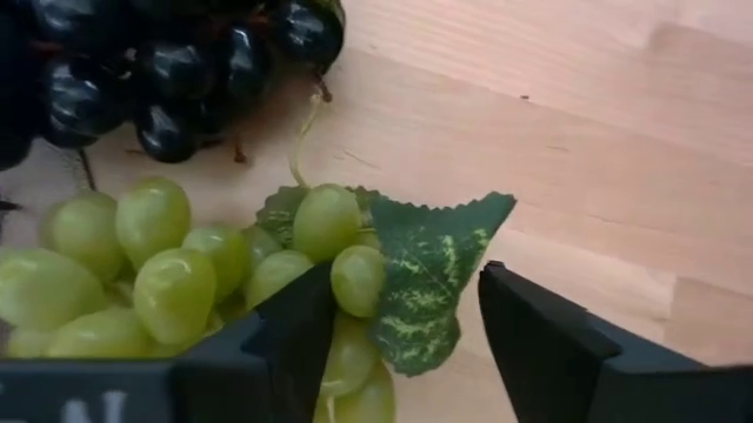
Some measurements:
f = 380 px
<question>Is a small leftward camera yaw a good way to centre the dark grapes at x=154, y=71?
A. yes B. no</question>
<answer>A</answer>
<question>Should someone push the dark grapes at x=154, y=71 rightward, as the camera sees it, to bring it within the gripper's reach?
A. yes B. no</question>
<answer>A</answer>
